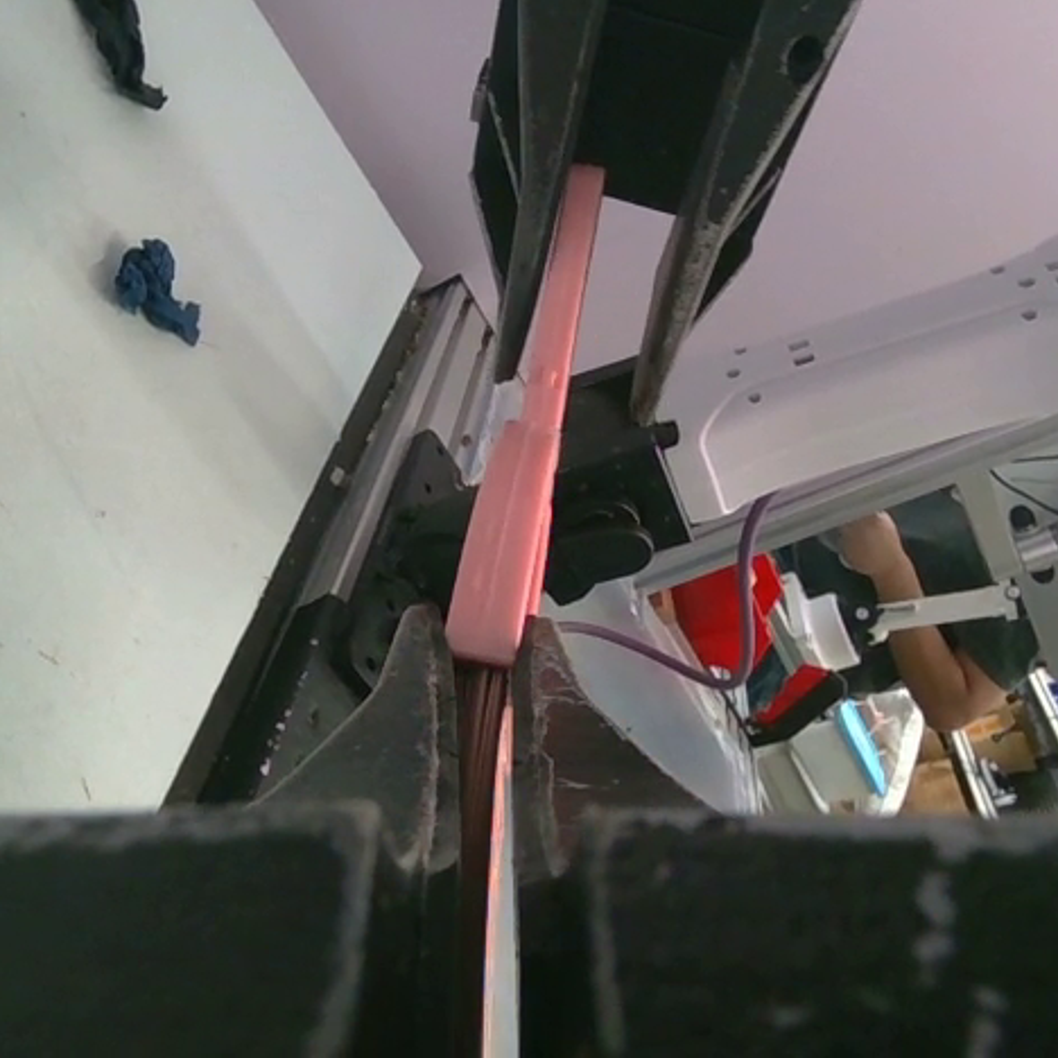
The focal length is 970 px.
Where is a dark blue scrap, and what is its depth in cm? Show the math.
Pixel: (148, 267)
Edges: (131, 250), (173, 333)
Size in pixels = √((173 - 131)² + (333 - 250)²) = 93 px
Actual size ≈ 3.5 cm
Depth = focal length × actual size / size in pixels = 970 × 3.5 / 93 = 36.5 cm
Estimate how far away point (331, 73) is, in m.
0.661
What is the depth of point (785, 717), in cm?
103.7
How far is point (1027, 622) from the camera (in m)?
1.067
